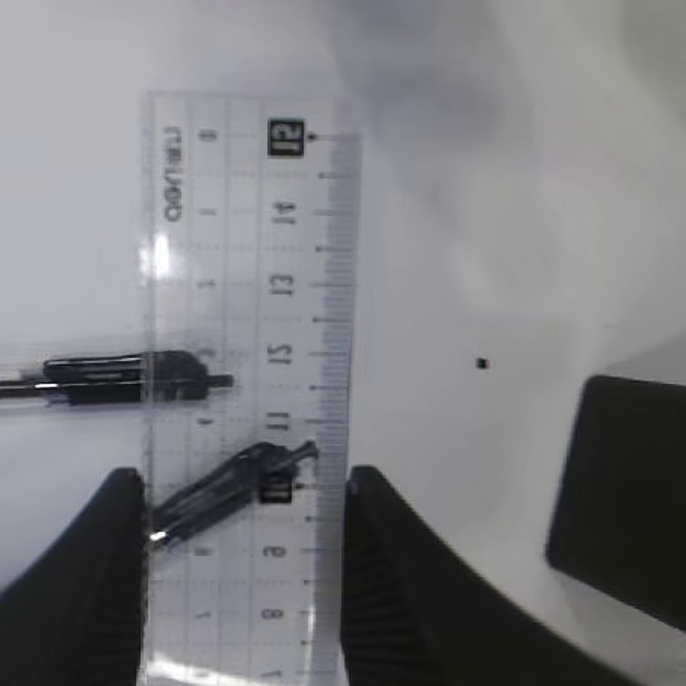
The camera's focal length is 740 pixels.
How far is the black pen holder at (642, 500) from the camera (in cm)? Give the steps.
Real span: about 7.3 cm
Edge pixels: (635, 607), (661, 384)
Span in pixels = sqrt((661 - 635)^2 + (607 - 384)^2) = 225 px
Depth = focal length * real span / span in pixels = 740 * 7.3 / 225 = 24.0 cm
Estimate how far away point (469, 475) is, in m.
0.269
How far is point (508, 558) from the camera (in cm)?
27.6
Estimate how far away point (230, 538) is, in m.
0.113
